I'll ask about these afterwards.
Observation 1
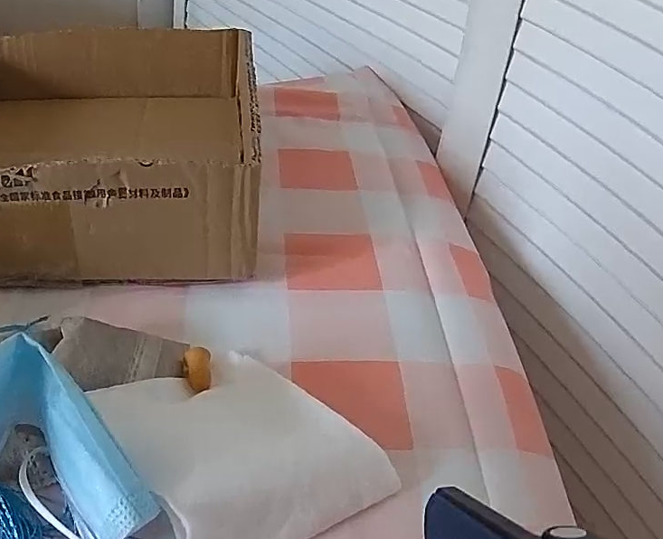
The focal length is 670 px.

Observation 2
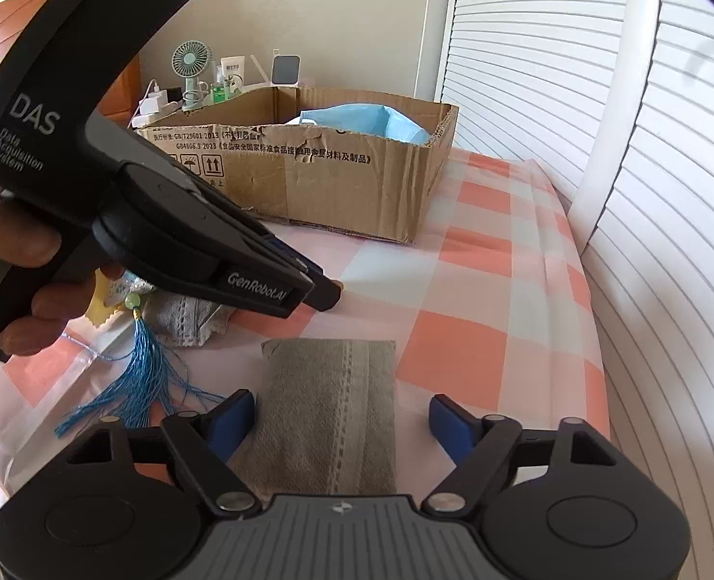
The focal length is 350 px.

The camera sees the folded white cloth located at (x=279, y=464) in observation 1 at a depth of 25.9 centimeters.
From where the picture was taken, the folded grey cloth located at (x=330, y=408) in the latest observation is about 12.6 centimeters away.
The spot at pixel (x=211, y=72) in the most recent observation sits 82.7 centimeters from the camera.
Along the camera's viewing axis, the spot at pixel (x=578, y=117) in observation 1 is 43.1 centimeters out.
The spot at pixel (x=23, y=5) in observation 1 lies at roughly 101.0 centimeters from the camera.
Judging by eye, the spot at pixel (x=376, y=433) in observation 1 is 31.0 centimeters from the camera.
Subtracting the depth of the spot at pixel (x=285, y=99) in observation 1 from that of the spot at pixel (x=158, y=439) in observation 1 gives -33.1 centimeters.
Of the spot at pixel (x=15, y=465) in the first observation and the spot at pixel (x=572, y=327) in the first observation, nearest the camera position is the spot at pixel (x=15, y=465) in the first observation.
